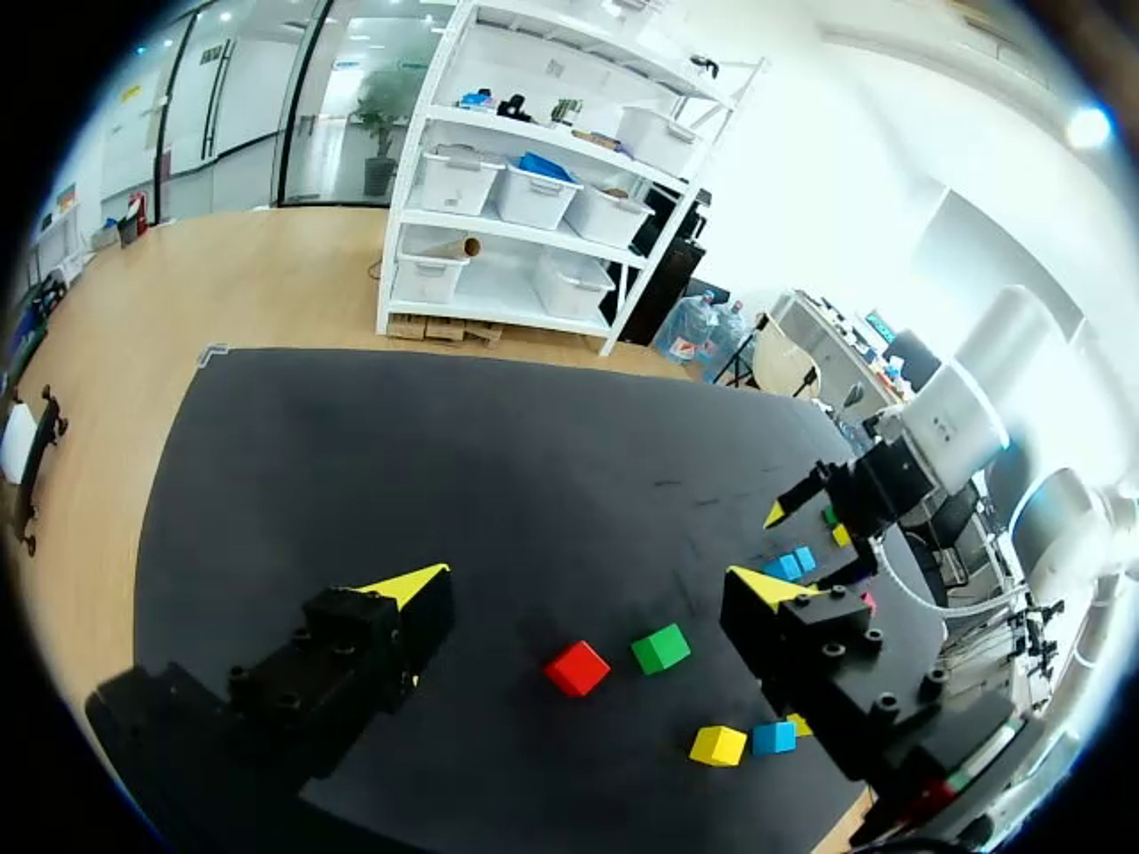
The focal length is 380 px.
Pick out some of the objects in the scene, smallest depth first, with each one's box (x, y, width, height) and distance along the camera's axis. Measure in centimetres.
1. red cube: [545, 640, 65, 57], 21.7 cm
2. green cube: [632, 624, 59, 50], 24.7 cm
3. blue cube: [765, 555, 36, 27], 35.4 cm
4. white metal shelf: [427, 105, 260, 87], 99.7 cm
5. white plastic bin: [420, 146, 85, 69], 102.8 cm
6. white plastic bin: [618, 107, 83, 69], 106.1 cm
7. white metal shelf: [402, 187, 246, 82], 117.5 cm
8. white plastic bin: [498, 164, 84, 66], 118.0 cm
9. white plastic bin: [393, 251, 77, 51], 128.7 cm
10. white plastic bin: [566, 185, 85, 64], 131.9 cm
11. beige chair: [715, 313, 105, 86], 151.9 cm
12. white plastic bin: [534, 249, 82, 69], 153.1 cm
13. white metal shelf: [388, 258, 222, 78], 157.1 cm
14. large plastic water bottle: [653, 290, 64, 75], 200.9 cm

